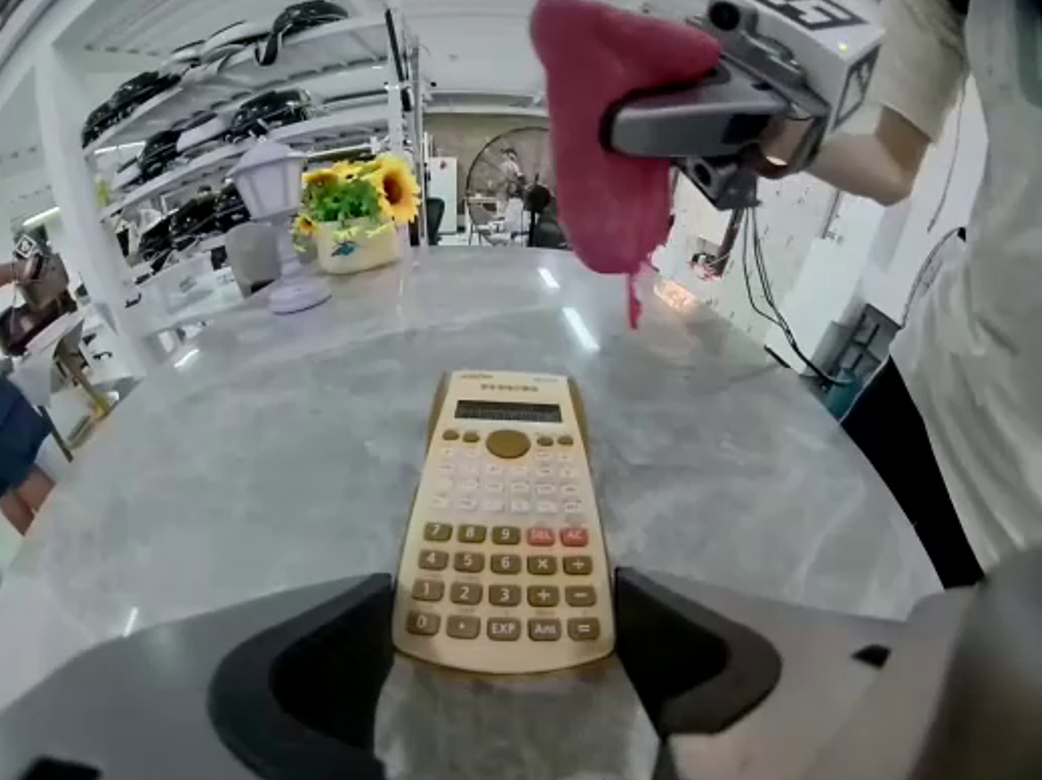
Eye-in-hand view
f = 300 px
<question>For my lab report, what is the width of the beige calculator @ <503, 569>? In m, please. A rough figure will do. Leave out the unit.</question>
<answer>0.07</answer>
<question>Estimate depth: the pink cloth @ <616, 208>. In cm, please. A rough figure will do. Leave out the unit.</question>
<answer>14</answer>
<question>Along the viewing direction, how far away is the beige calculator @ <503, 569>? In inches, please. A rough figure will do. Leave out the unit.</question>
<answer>4</answer>
